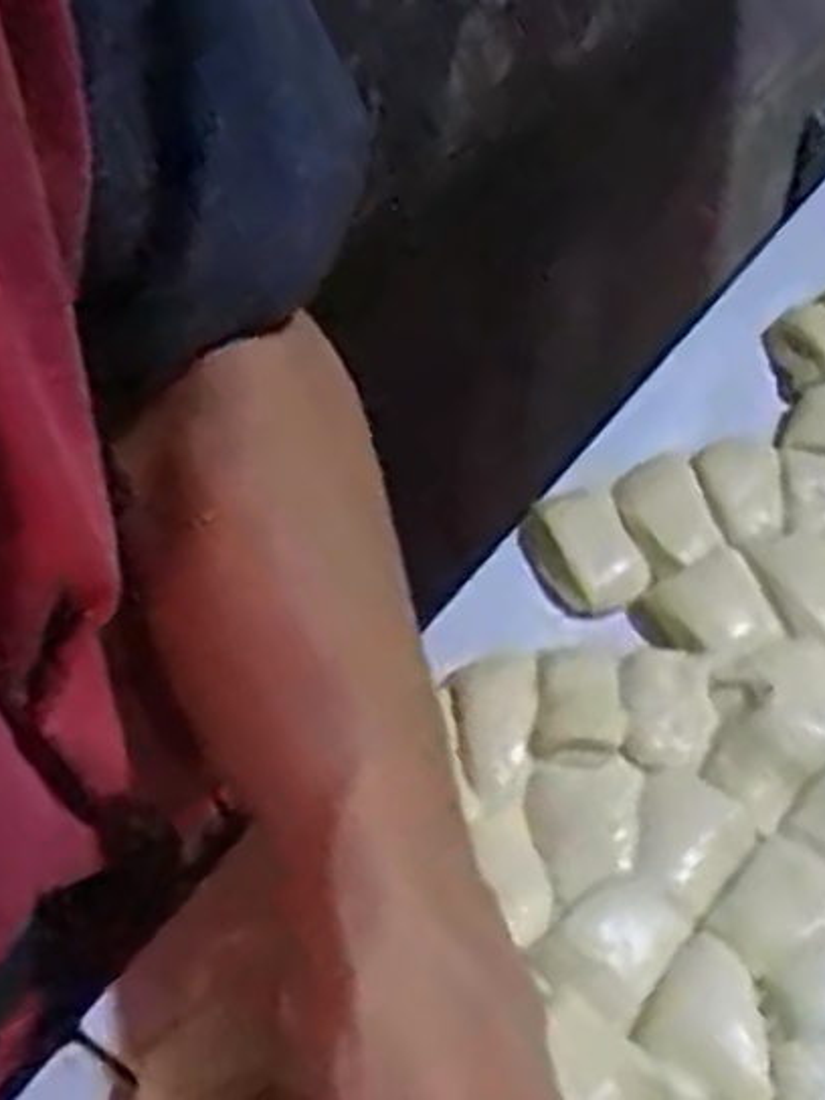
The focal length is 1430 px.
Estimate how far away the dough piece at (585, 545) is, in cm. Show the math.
Endpoints: (549, 496), (614, 613)
Real size: about 4.5 cm
Size in the image = sqrt((614 - 549)^2 + (613 - 496)^2) = 134 px
Distance = focal length * real size / size in the image = 1430 * 4.5 / 134 = 48.0 cm
